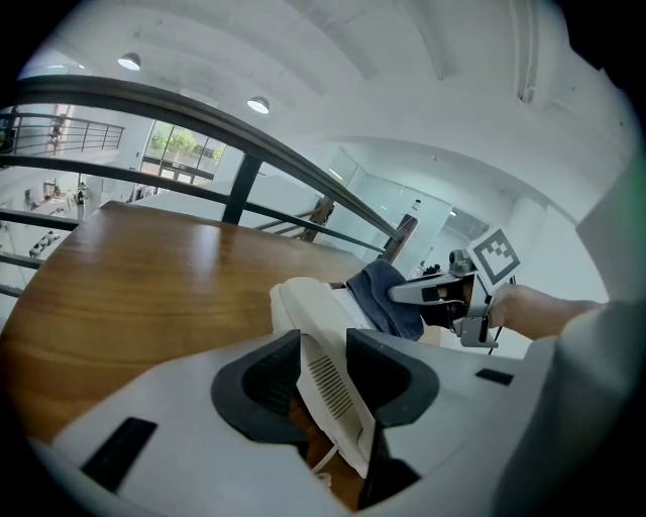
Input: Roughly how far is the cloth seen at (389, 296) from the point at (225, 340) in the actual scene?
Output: 23 cm.
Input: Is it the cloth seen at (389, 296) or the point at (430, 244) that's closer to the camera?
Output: The cloth seen at (389, 296).
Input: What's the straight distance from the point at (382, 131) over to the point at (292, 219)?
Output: 295 cm.
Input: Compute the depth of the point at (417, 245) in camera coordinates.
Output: 388 cm.
